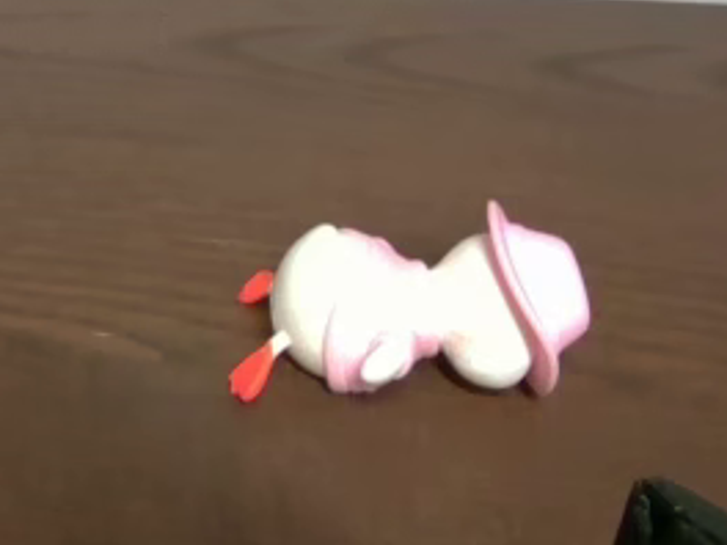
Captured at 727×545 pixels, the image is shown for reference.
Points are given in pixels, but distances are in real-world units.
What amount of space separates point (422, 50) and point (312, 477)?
0.311 meters

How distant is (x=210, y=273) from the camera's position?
0.361m

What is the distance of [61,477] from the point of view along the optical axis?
27.7 centimetres

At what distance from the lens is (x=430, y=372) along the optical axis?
1.114 feet

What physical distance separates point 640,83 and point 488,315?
26.9 cm

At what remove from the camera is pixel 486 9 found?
58.5 cm

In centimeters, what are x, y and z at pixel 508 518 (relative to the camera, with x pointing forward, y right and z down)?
(29.7, 4.2, 7.6)

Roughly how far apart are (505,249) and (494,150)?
0.517 ft

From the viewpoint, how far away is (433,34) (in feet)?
1.803

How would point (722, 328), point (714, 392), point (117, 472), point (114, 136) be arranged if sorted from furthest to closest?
1. point (114, 136)
2. point (722, 328)
3. point (714, 392)
4. point (117, 472)

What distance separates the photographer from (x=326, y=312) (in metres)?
0.305

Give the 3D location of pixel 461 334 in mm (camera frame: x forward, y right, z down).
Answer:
(317, 31, 20)

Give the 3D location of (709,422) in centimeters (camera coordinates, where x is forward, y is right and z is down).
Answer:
(34.4, 11.6, 5.1)

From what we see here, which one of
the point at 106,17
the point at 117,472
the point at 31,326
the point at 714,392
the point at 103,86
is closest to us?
the point at 117,472

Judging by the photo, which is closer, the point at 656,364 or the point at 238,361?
the point at 238,361

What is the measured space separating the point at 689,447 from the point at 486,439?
0.069 meters

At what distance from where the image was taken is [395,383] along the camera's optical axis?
332mm

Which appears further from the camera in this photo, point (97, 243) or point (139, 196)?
point (139, 196)

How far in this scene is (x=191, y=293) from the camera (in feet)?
1.151

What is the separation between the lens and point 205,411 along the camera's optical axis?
30.8cm

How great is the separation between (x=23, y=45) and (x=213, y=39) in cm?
11.1

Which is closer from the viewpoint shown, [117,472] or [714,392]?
[117,472]
